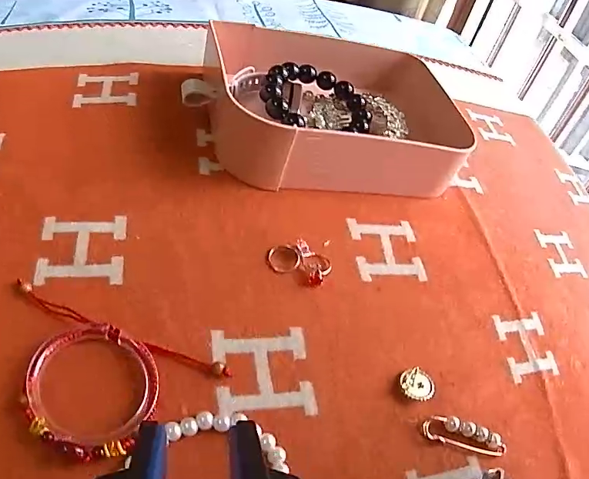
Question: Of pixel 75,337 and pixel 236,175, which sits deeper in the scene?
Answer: pixel 236,175

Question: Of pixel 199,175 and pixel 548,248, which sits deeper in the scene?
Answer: pixel 548,248

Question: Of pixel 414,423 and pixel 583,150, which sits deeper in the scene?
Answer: pixel 583,150

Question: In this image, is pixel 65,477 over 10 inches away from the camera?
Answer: No.

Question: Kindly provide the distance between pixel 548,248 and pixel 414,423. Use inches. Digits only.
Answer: 8.1

